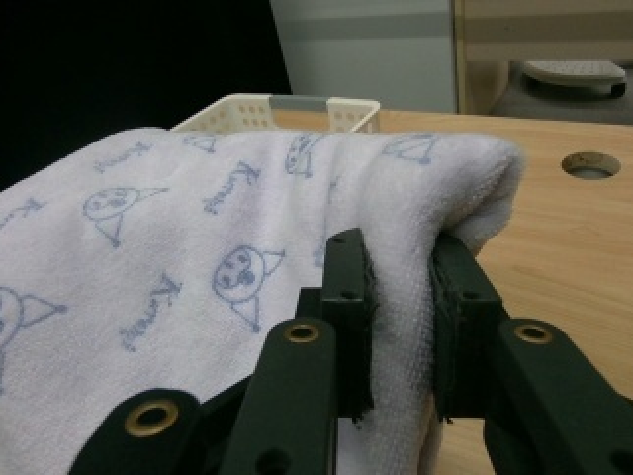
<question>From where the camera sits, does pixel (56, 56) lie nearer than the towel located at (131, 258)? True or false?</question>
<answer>False.</answer>
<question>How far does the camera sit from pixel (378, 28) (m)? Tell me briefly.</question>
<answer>Looks like 1.422 m.</answer>
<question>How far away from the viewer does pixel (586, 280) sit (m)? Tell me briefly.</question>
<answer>Close to 0.282 m.</answer>
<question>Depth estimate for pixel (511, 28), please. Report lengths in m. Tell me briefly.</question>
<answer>It's 1.241 m away.</answer>
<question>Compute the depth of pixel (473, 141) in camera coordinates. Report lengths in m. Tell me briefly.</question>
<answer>It's about 0.095 m away.</answer>
